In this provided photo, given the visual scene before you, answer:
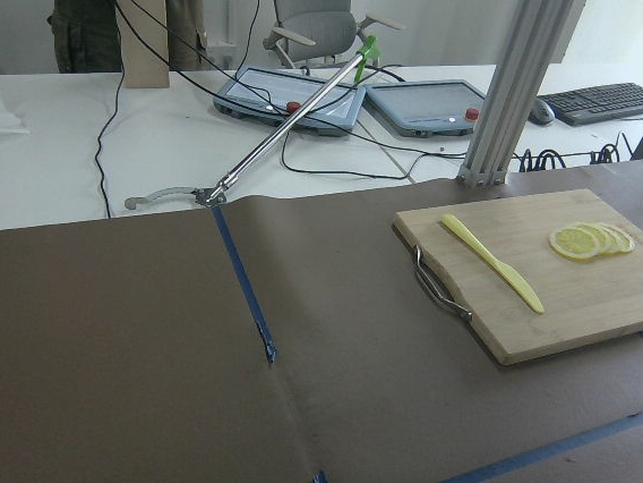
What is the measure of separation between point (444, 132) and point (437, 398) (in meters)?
0.75

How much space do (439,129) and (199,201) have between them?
543 mm

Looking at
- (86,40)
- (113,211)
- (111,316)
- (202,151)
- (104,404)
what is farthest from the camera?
(86,40)

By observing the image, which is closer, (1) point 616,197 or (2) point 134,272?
(2) point 134,272

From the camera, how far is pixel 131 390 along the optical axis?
1.437 feet

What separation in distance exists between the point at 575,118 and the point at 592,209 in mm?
646

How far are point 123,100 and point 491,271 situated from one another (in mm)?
825

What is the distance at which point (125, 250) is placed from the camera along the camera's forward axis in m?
0.57

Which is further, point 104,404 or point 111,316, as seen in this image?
point 111,316

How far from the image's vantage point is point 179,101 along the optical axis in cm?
109.6

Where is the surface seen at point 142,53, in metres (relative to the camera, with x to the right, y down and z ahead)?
(-0.367, -0.384, 1.070)

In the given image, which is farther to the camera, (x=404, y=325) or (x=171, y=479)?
(x=404, y=325)

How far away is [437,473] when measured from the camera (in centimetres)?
41.8

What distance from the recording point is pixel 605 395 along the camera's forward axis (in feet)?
1.65

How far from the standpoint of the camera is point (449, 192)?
2.445 ft

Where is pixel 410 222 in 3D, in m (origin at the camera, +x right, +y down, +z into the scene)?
(0.110, -0.023, 0.652)

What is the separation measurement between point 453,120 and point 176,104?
0.58 meters

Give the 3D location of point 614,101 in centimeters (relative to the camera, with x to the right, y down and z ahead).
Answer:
(77.4, -37.0, 140.0)

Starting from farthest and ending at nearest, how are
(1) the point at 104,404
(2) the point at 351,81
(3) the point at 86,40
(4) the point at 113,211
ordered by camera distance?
1. (3) the point at 86,40
2. (2) the point at 351,81
3. (4) the point at 113,211
4. (1) the point at 104,404

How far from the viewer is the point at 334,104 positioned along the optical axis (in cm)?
111.1

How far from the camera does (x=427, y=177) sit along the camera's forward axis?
990 millimetres

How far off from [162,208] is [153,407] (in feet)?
1.43

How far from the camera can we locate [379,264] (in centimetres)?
60.8
